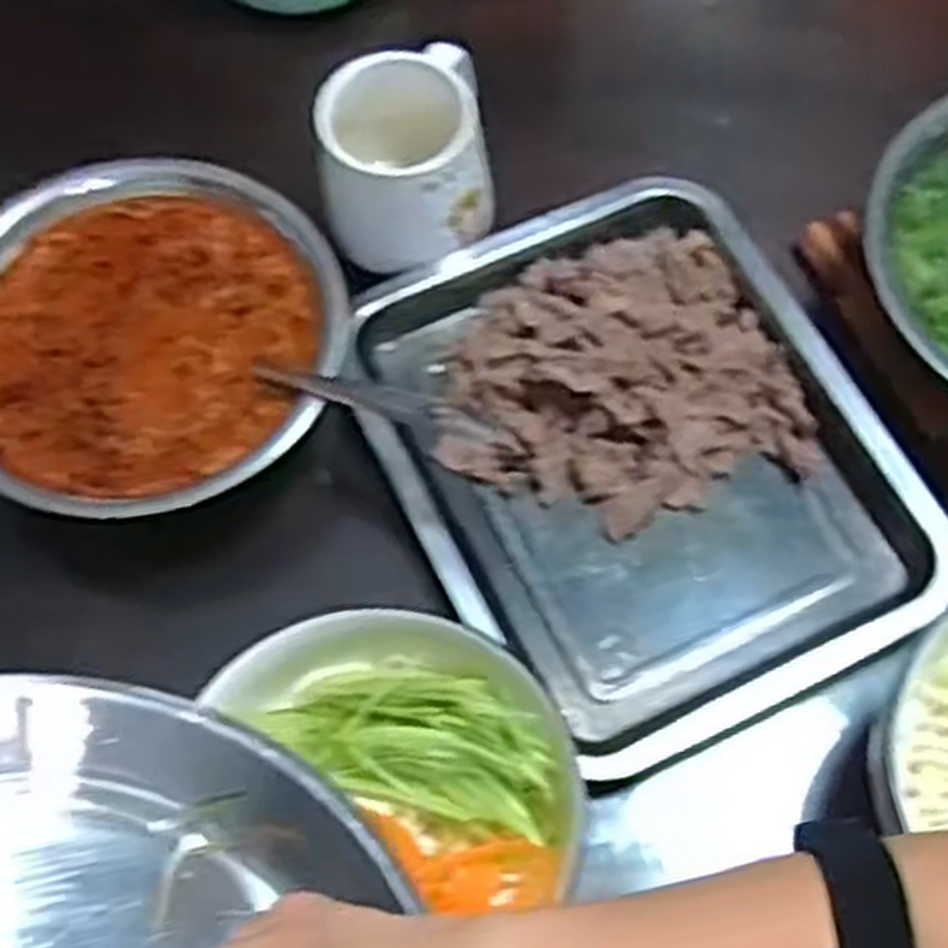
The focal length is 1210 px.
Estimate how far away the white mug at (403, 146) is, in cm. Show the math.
Opposite edges: (384, 50), (420, 269)
Physical size: about 12.0 cm
Apparent size = sqrt((420 - 384)^2 + (269 - 50)^2) = 222 px
Distance from the camera = focal length * physical size / apparent size = 1210 * 12.0 / 222 = 65.4 cm
